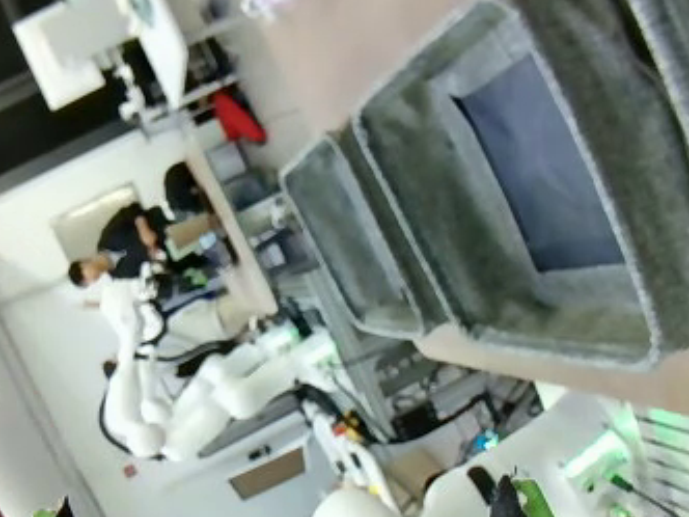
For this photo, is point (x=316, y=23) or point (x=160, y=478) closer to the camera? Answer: The nearer one is point (x=316, y=23).
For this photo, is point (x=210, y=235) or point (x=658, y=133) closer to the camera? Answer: The nearer one is point (x=658, y=133).
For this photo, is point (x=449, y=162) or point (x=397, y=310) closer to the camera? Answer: The nearer one is point (x=449, y=162).
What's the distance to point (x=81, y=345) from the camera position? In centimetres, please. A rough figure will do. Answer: It's roughly 564 cm from the lens.
